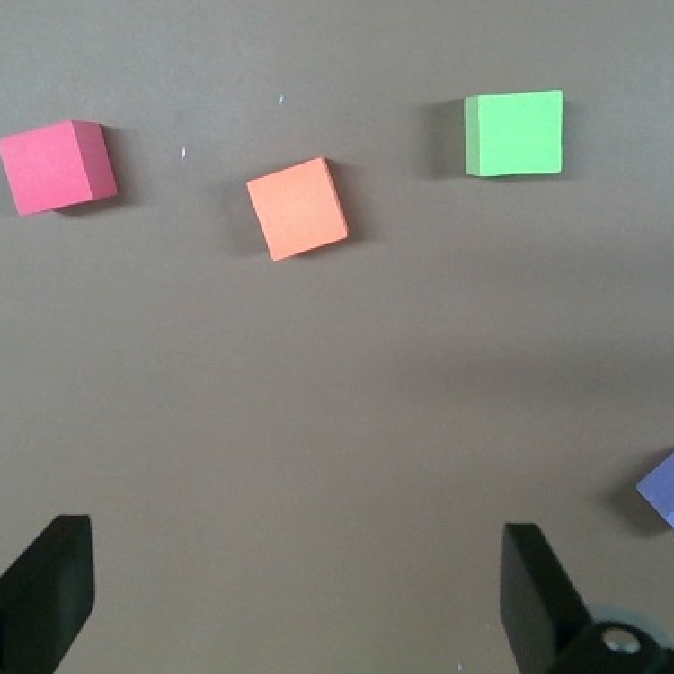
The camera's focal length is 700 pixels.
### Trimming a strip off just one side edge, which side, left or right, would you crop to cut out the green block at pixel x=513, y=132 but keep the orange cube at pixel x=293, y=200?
Right.

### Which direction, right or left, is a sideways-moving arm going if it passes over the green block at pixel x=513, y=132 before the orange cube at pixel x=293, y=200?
Left.

